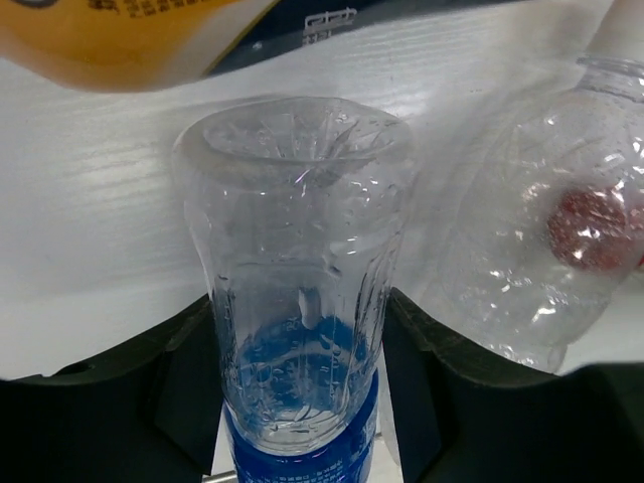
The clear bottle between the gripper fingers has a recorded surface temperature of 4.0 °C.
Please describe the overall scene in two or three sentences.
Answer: Two black gripper fingers are positioned on either side of a clear plastic bottle with a blue label, which rises towards the camera. Another clear bottle, with a red area visible on it, lies to the right, and part of an orange-yellow container with a dark blue section is visible at the top. The objects are seen against a pale, smooth surface.
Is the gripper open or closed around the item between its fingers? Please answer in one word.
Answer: Closed
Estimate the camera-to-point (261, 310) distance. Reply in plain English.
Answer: Roughly 133 mm from the viewpoint.
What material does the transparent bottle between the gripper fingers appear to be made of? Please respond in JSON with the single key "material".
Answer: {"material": "plastic"}
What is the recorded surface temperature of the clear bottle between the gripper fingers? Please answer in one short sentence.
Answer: The recorded surface temperature of the bottle is 4.0 °C.
